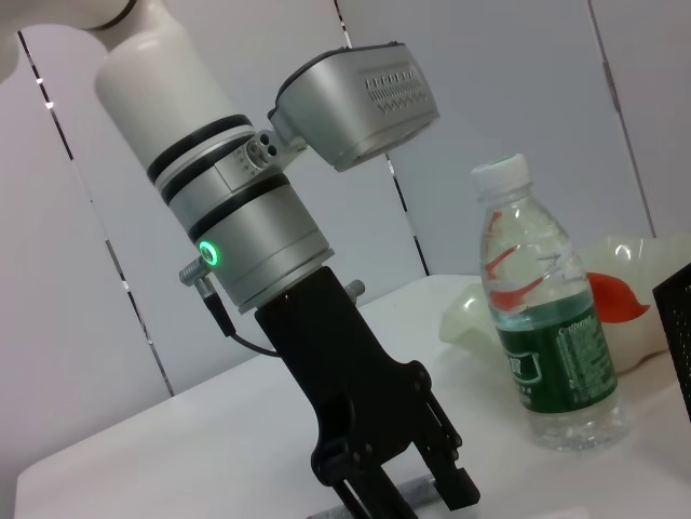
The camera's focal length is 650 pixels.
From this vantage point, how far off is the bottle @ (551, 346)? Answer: Approximately 37.6 centimeters
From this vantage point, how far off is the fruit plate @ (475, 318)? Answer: Approximately 57.0 centimeters
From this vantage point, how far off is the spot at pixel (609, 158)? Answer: Approximately 62.8 centimeters
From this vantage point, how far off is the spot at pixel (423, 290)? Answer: Approximately 89.5 centimeters
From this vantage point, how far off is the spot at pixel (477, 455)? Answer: Approximately 42.6 centimeters
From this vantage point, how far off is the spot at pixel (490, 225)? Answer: Approximately 38.4 centimeters
